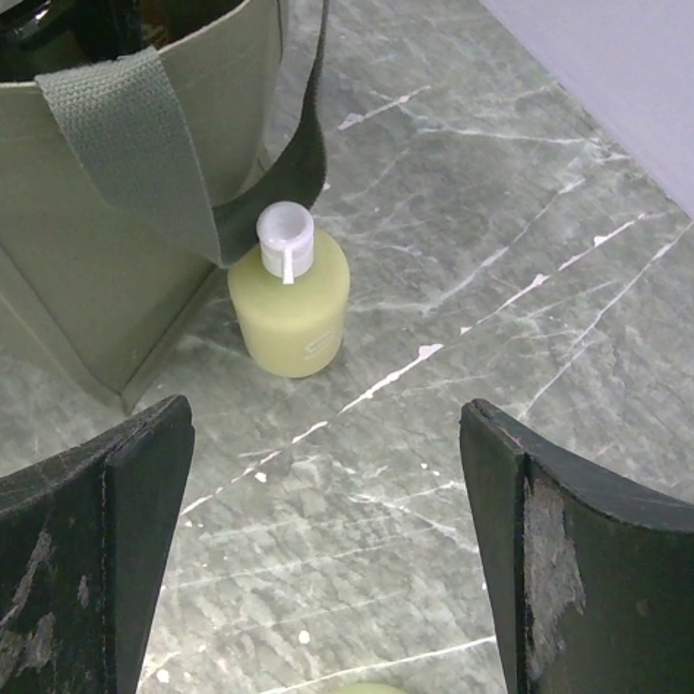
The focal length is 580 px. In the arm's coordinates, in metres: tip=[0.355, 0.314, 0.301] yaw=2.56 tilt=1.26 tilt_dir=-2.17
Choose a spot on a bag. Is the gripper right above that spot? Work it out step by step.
Bag: at (68, 207)
Spot straight below the gripper: (323, 507)
Offset right in the picture ≈ -0.117 m
Offset up in the picture ≈ 0.106 m
Picture right, in the arm's axes = (cos(yaw), sin(yaw)) = (cos(2.56), sin(2.56)) = (-0.836, 0.549)
Picture up, in the arm's axes = (-sin(yaw), cos(yaw)) = (-0.549, -0.836)
Move = offset right × picture right + offset up × picture up = -0.117 × (-0.836, 0.549) + 0.106 × (-0.549, -0.836) = (0.040, -0.153) m
Goal = tip + move = (0.355, 0.314) + (0.040, -0.153) = (0.395, 0.161) m
Length of the move = √(0.040² + (-0.153)²) = 0.158 m
Lined up (within 0.02 m)? 0.158 ≥ 0.02, so no
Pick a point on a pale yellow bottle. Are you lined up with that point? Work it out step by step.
Pale yellow bottle: at (289, 331)
Spot straight below the gripper: (323, 507)
Offset right in the picture ≈ -0.025 m
Offset up in the picture ≈ 0.094 m
Picture right, in the arm's axes = (cos(yaw), sin(yaw)) = (cos(2.56), sin(2.56)) = (-0.836, 0.549)
Picture up, in the arm's axes = (-sin(yaw), cos(yaw)) = (-0.549, -0.836)
Move = offset right × picture right + offset up × picture up = -0.025 × (-0.836, 0.549) + 0.094 × (-0.549, -0.836) = (-0.031, -0.092) m
Goal = tip + move = (0.355, 0.314) + (-0.031, -0.092) = (0.324, 0.222) m
Length of the move = √((-0.031)² + (-0.092)²) = 0.097 m
Lined up (within 0.02 m)? 0.097 ≥ 0.02, so no
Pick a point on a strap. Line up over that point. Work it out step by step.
Strap: at (117, 109)
Spot straight below the gripper: (323, 507)
Offset right in the picture ≈ -0.076 m
Offset up in the picture ≈ 0.105 m
Picture right, in the arm's axes = (cos(yaw), sin(yaw)) = (cos(2.56), sin(2.56)) = (-0.836, 0.549)
Picture up, in the arm's axes = (-sin(yaw), cos(yaw)) = (-0.549, -0.836)
Move = offset right × picture right + offset up × picture up = -0.076 × (-0.836, 0.549) + 0.105 × (-0.549, -0.836) = (0.006, -0.130) m
Goal = tip + move = (0.355, 0.314) + (0.006, -0.130) = (0.361, 0.184) m
Length of the move = √(0.006² + (-0.130)²) = 0.130 m
Already lined up (within 0.02 m)? 0.130 ≥ 0.02, so no
